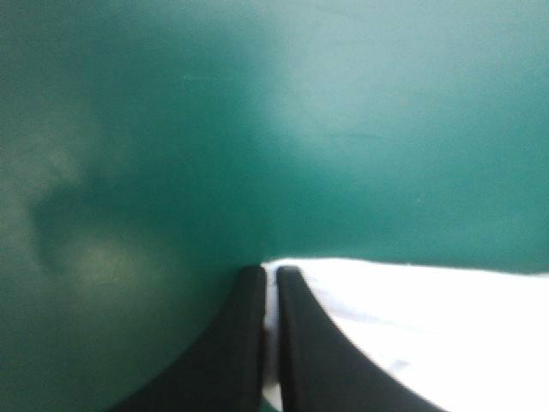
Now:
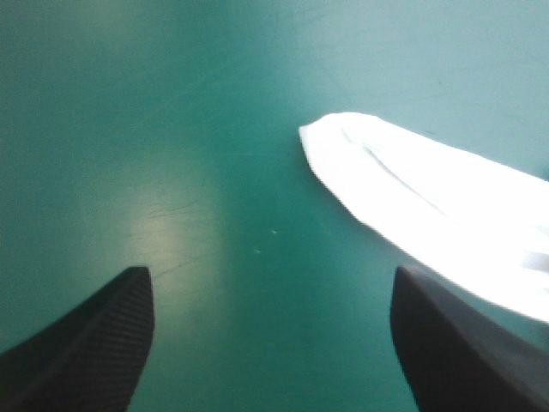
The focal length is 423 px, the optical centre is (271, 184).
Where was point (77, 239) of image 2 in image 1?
out of view
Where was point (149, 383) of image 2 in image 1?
out of view
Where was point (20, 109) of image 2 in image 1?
out of view
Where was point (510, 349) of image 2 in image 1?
on the gripper
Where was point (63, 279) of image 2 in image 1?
out of view
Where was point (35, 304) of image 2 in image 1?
out of view
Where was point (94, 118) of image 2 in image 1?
out of view
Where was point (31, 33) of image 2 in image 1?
out of view
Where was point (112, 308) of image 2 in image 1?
on the gripper
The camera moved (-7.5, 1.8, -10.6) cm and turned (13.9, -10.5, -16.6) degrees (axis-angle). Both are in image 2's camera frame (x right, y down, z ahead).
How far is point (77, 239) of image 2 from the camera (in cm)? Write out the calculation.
In image 1: out of view, so can't triangulate
Depth ≈ 22.8 cm
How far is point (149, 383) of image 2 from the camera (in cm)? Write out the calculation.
In image 1: out of view, so can't triangulate
Depth ≈ 23.0 cm
